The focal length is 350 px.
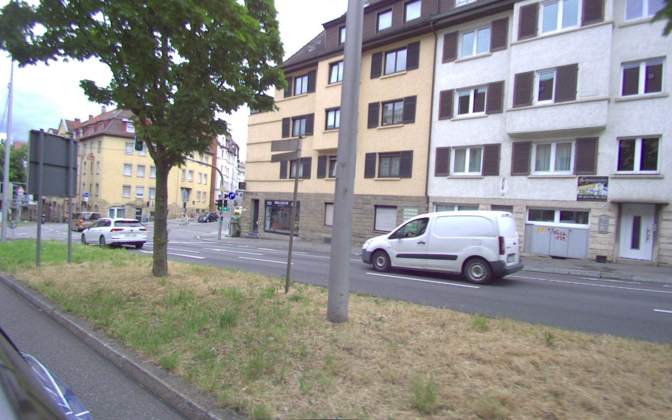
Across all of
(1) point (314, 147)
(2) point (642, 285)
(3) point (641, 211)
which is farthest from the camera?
(1) point (314, 147)

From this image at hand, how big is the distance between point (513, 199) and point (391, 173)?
6.97m

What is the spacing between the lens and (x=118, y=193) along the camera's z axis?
52.7 metres

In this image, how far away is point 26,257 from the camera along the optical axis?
10599 millimetres

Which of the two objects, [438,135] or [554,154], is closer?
[554,154]

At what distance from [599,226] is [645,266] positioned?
2.12 m

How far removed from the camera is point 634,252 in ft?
44.7

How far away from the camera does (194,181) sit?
60567 mm

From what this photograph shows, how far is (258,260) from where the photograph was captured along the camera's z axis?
1252cm

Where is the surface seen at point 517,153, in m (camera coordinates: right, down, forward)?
(8.54, -2.46, 16.01)

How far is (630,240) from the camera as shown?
13.7 meters

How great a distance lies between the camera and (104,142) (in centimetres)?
5184

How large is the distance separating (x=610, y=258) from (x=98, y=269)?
57.4ft

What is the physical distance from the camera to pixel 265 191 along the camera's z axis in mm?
27573

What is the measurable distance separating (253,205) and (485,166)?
721 inches

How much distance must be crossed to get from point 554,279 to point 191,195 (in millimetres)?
60224

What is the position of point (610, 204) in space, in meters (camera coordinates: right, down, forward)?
(11.10, -0.16, 13.86)

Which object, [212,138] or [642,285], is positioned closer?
[212,138]

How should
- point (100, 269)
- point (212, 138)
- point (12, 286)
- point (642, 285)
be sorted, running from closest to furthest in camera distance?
point (212, 138) → point (12, 286) → point (100, 269) → point (642, 285)

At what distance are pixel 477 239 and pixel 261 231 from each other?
21.3 metres

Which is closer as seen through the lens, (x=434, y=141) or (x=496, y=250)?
(x=496, y=250)

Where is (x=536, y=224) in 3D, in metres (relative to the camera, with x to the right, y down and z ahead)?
(4.50, 0.33, 7.65)

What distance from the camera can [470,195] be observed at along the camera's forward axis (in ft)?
56.9
